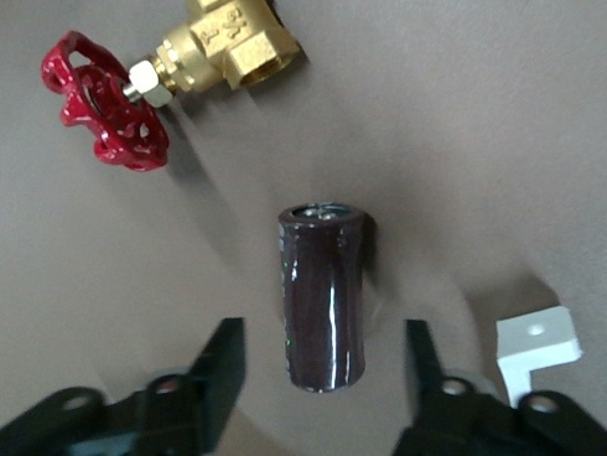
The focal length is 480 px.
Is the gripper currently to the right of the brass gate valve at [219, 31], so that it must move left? Yes.
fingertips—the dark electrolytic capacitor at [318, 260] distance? 1.4 inches.
